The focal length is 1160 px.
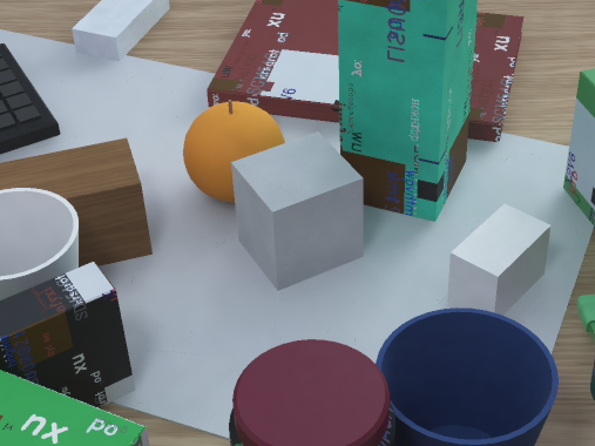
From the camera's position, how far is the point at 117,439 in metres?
0.559

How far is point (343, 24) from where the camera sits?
0.711 meters

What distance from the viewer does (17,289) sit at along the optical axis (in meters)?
0.650

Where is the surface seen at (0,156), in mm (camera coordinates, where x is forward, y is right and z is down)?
(857, -218, -49)

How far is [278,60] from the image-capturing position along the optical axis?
91.2 cm

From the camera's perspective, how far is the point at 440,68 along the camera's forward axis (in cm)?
70.3

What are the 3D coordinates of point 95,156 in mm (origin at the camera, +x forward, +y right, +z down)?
(751, -130, -43)

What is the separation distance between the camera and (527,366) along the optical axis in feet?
1.964

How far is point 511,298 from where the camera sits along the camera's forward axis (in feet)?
2.339

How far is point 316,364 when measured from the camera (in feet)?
1.743
